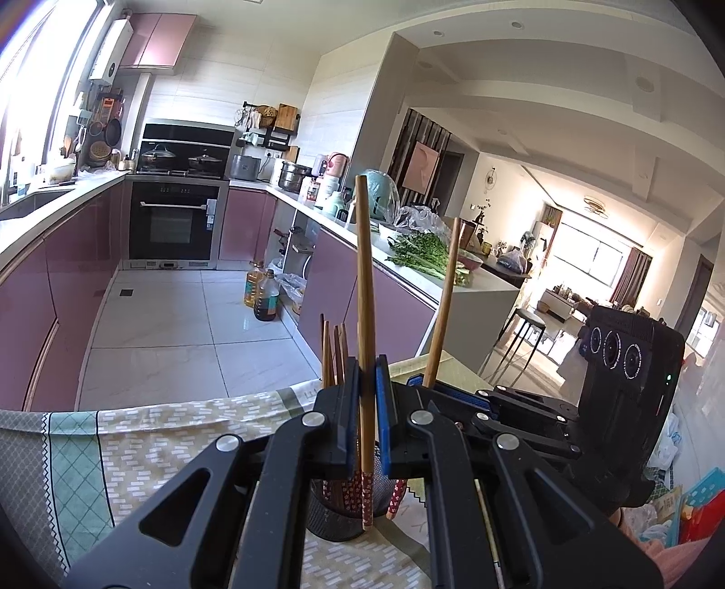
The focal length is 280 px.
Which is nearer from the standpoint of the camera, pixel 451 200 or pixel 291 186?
pixel 291 186

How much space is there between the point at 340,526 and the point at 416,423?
207 millimetres

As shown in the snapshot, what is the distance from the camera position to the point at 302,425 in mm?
75

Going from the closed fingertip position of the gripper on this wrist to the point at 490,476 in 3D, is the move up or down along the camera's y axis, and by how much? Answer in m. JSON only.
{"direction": "down", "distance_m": 0.018}

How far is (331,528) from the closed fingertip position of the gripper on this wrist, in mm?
198

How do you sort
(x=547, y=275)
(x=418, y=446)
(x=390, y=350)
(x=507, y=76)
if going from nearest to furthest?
(x=418, y=446) → (x=390, y=350) → (x=507, y=76) → (x=547, y=275)

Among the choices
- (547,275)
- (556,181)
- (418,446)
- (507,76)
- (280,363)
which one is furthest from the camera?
(547,275)

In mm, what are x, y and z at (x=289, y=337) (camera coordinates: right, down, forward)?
(-483, 280, 1723)

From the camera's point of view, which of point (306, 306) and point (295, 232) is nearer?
point (306, 306)

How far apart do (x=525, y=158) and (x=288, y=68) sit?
3.668m

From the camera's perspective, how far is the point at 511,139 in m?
3.224

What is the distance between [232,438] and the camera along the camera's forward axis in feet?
0.219

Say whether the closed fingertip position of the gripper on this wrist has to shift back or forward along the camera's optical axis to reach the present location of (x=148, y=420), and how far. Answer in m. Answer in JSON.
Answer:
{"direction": "forward", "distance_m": 0.102}

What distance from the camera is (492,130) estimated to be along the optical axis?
327.0cm

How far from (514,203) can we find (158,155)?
5994mm

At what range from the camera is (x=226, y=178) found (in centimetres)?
195.7

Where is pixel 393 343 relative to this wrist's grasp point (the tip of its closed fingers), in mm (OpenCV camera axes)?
(99, 143, 841)

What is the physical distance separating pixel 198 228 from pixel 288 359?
4.400ft

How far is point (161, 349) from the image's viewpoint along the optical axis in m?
1.203

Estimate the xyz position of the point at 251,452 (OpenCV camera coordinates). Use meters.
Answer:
(-0.034, 0.047, 0.068)

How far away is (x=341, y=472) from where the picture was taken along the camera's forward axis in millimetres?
67

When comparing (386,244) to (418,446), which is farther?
(386,244)

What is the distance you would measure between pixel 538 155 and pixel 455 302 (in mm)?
4169

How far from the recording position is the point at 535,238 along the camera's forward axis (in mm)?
5922

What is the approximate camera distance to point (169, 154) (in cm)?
163.9

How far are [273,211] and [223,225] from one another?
1.537 ft

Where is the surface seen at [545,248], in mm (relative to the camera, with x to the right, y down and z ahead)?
(4491, -1128, 5848)
